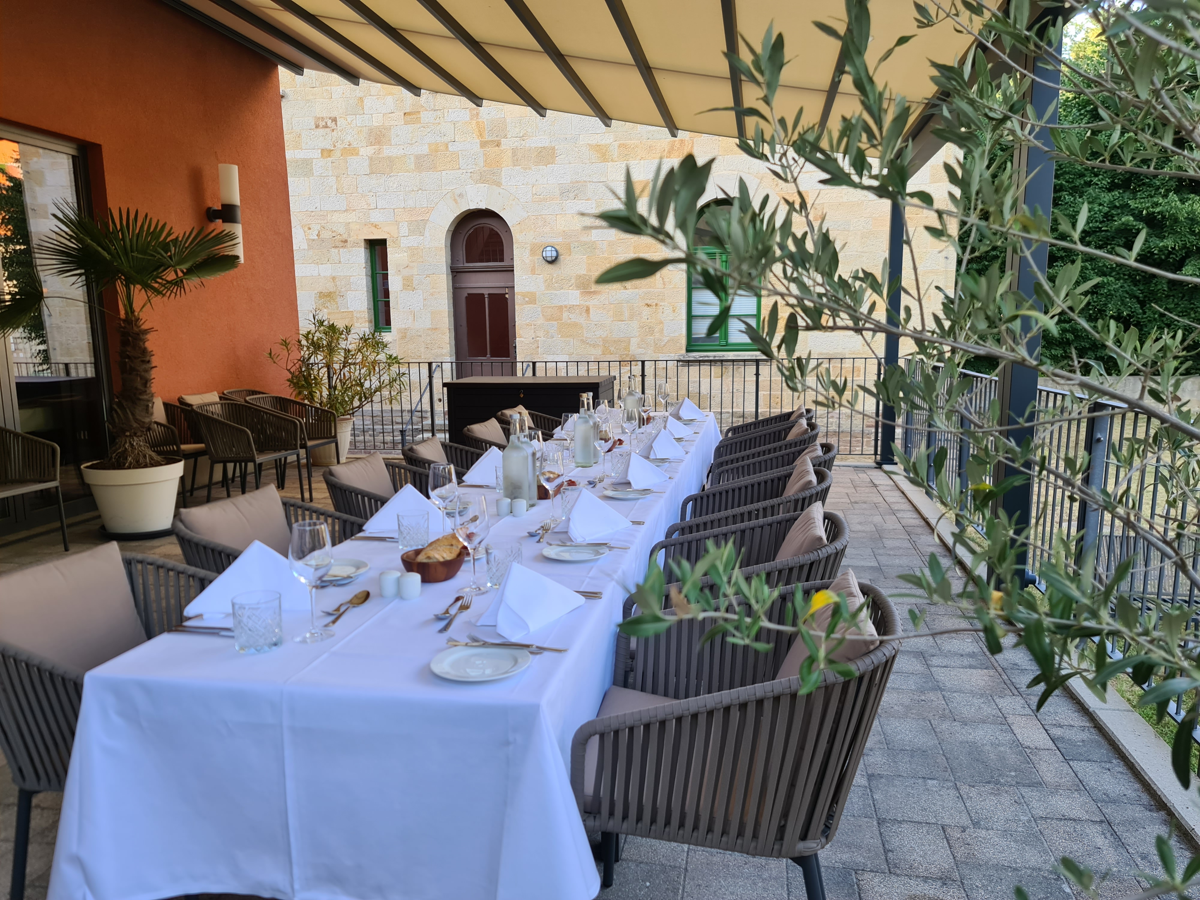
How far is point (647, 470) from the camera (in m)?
3.244
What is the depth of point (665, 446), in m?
3.910
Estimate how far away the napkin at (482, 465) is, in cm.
324.8
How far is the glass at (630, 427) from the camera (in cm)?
394.9
